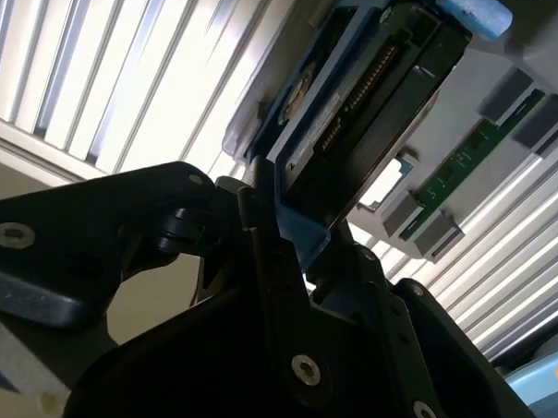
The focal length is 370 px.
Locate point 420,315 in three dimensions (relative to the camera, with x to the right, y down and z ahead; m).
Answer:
(0.041, 0.031, 0.105)

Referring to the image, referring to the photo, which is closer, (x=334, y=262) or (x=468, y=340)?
(x=468, y=340)

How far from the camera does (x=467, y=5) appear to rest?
105 mm

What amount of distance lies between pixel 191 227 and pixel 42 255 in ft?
0.131

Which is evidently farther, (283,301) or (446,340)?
(446,340)

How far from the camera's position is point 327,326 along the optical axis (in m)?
0.084

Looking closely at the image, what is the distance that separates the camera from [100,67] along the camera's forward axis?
0.819ft

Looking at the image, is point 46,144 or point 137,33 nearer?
point 137,33

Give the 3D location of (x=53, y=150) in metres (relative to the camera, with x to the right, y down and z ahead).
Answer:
(-0.175, -0.045, 0.280)

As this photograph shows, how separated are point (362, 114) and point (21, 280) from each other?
0.099 metres

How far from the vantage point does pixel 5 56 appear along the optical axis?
0.246 meters

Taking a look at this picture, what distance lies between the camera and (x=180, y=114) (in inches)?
10.50

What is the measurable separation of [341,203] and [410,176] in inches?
7.08

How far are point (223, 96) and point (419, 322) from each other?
0.209 meters

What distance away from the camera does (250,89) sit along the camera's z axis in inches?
10.08

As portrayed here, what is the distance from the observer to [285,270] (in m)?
0.085

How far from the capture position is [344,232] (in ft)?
0.432

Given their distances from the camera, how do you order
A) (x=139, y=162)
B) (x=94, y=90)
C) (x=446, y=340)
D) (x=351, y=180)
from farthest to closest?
(x=139, y=162) → (x=94, y=90) → (x=351, y=180) → (x=446, y=340)

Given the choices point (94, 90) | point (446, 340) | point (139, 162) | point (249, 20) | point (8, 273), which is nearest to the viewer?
point (8, 273)

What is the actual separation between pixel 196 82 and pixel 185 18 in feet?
0.133

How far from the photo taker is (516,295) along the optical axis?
36.4 cm

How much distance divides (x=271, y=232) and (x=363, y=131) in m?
0.048

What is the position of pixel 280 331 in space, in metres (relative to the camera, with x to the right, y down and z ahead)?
(0.000, 0.023, 0.068)
